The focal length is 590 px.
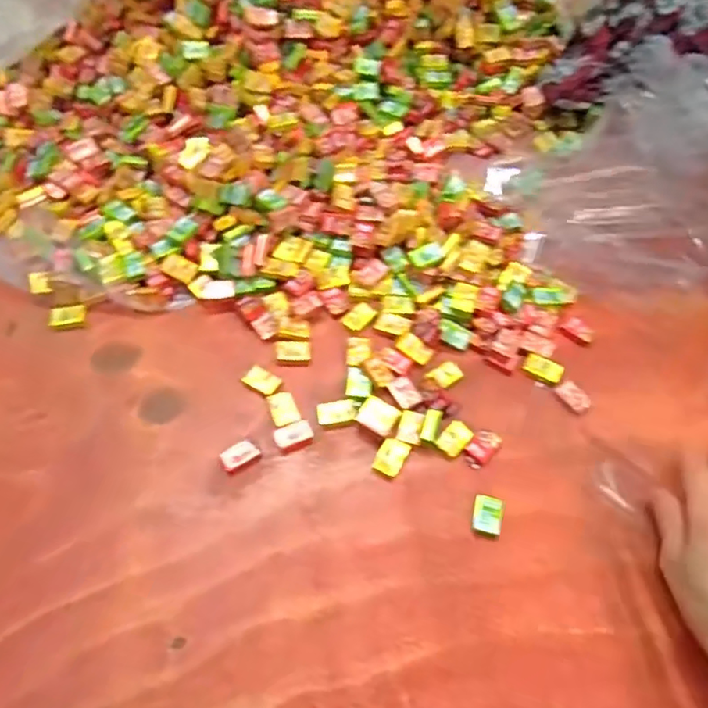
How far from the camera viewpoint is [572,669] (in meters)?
0.35

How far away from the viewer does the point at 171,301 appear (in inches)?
19.02

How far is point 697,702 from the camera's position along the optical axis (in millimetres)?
344

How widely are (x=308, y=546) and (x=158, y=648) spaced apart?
0.11m

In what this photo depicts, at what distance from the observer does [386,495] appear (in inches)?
16.15

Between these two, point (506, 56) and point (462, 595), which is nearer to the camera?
point (462, 595)

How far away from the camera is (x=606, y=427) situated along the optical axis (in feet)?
1.44

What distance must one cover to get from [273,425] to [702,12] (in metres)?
0.61

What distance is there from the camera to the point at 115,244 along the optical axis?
0.49 m

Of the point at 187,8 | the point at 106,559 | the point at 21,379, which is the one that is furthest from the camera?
the point at 187,8

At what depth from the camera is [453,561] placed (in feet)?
1.26

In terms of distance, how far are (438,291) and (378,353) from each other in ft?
0.25

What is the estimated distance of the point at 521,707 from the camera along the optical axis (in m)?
0.35

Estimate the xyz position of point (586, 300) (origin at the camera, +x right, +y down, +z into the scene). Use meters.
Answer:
(0.195, -0.045, 0.496)

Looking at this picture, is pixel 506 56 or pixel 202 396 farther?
pixel 506 56

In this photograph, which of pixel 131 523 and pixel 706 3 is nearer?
pixel 131 523

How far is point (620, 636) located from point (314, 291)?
324 mm

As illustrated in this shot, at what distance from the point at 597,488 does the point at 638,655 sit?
10.5cm

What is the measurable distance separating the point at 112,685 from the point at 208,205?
35.8 cm

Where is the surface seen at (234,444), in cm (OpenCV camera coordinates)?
(-8.6, 6.5, 42.5)

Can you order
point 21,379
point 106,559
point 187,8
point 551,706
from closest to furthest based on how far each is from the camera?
point 551,706
point 106,559
point 21,379
point 187,8

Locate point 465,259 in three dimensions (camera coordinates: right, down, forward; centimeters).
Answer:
(9.1, -7.8, 48.3)

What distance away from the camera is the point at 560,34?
605 millimetres
